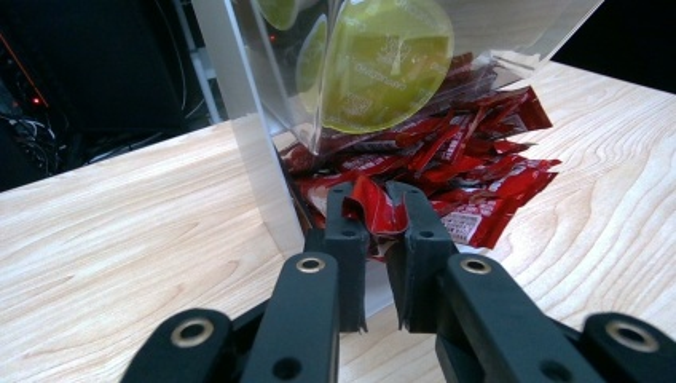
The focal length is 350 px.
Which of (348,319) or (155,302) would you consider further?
(155,302)

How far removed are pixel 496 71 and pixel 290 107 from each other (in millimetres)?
89

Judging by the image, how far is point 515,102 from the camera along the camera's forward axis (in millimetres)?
156

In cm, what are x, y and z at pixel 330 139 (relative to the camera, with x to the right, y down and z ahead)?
(-0.3, -2.0, 13.4)

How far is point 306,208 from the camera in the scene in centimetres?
16.6

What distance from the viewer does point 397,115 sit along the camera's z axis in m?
0.14

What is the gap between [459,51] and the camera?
125 mm

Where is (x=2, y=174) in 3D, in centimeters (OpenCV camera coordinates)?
(-105.8, -5.4, 108.4)

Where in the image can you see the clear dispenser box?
[263, 182]

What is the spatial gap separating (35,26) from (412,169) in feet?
5.73

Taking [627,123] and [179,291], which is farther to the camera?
[627,123]

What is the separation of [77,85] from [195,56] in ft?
1.61

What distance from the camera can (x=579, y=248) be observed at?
24.6 cm

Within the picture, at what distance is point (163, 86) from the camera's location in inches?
55.64

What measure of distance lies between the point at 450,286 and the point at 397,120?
0.08m

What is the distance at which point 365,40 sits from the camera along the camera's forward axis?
104mm

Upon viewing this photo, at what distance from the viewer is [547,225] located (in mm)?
264

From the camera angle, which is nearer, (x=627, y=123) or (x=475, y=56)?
(x=475, y=56)
